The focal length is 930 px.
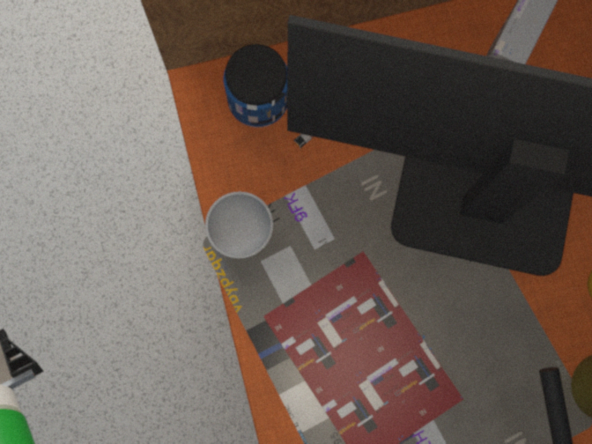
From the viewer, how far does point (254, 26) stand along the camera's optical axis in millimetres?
1399

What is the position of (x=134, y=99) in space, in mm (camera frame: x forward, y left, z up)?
(1911, 334, 252)

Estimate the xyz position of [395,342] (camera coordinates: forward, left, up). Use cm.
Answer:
(114.6, -12.3, -14.8)

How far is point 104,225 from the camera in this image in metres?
1.862

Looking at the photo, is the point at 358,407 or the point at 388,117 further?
the point at 358,407

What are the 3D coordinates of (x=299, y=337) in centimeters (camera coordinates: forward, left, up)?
(114.6, -0.4, -14.3)

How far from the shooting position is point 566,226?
46.84 inches

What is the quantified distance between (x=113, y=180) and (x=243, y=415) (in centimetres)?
54.0

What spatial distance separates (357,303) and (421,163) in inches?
7.98

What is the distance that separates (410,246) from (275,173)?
0.652 ft

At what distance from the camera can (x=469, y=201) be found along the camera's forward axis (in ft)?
3.703

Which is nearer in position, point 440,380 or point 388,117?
point 388,117

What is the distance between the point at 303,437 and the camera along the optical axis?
1.147m

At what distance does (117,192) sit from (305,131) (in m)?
0.884

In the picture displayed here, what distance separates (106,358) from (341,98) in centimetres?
105.3

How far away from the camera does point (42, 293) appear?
1835 millimetres

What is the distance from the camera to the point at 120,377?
180.7cm

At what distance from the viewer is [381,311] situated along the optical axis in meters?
1.153

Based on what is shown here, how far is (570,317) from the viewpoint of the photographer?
1180mm

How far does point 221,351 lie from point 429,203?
2.474 ft

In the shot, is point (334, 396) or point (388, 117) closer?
point (388, 117)
